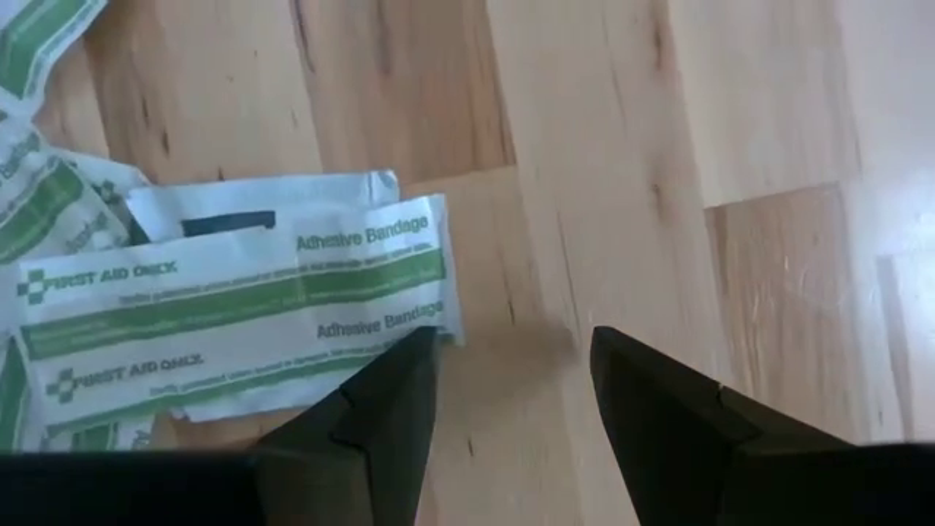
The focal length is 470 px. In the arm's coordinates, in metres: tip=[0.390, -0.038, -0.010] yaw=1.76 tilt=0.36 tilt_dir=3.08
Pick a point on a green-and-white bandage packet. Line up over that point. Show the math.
Green-and-white bandage packet: at (190, 320)
Where the gripper would land: (521, 344)
Gap right in the image ≈ -0.069 m
Gap up in the image ≈ 0.007 m
Image right, in the arm's axes = (cos(yaw), sin(yaw)) = (cos(1.76), sin(1.76)) = (-0.188, 0.982)
Image up, in the arm's axes = (-sin(yaw), cos(yaw)) = (-0.982, -0.188)
Move = gap right × image right + gap up × image up = -0.069 × (-0.188, 0.982) + 0.007 × (-0.982, -0.188) = (0.006, -0.069) m
Goal = tip + move = (0.390, -0.038) + (0.006, -0.069) = (0.396, -0.107) m
Length of the move = √(0.006² + (-0.069)²) = 0.069 m
Lined up before the move (within 0.02 m)? 0.069 ≥ 0.02, so no
